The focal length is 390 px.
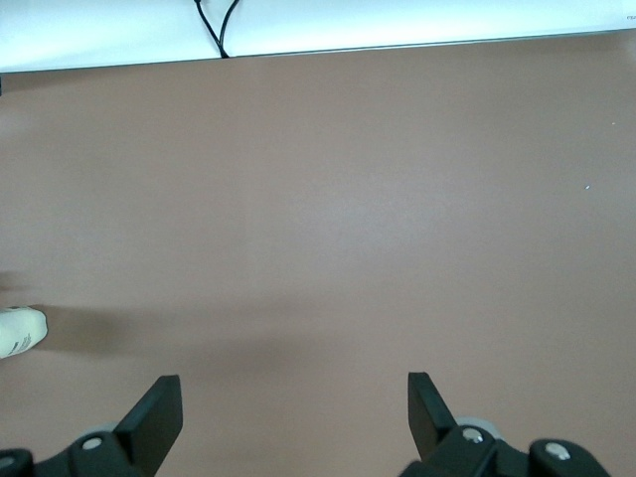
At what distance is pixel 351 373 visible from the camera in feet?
2.111

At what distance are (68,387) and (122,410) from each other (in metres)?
0.100

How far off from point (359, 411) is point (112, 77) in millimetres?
707

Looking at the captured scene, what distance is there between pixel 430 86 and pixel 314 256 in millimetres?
352

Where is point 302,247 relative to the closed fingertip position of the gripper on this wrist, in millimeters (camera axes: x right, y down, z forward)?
(-19, -47, 483)

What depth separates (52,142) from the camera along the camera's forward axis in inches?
25.54

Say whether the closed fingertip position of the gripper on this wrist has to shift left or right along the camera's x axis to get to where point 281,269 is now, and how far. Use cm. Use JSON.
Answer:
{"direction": "left", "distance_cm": 5.4}

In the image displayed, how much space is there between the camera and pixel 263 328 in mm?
644

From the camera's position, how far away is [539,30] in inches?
25.43

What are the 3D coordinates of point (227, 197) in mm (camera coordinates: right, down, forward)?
(-157, -72, 649)

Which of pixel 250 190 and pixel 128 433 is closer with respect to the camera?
pixel 128 433

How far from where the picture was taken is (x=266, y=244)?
0.647 m

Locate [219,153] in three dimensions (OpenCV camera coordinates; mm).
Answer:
(-171, -147, 650)

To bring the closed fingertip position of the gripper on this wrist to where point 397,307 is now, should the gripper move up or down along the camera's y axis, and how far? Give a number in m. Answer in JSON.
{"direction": "down", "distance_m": 0.054}

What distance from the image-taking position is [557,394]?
64.4cm

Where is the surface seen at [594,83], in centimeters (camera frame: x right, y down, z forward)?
(47.2, -26.9, 65.5)

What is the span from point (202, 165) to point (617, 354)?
2.538ft

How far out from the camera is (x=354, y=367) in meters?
0.644

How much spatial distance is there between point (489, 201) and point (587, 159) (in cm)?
18.6

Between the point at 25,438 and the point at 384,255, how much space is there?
0.673 meters

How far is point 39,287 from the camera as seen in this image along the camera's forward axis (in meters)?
0.643

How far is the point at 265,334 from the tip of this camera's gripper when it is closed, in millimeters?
497

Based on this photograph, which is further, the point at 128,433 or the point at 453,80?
the point at 453,80

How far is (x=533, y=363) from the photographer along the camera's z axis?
2.117ft
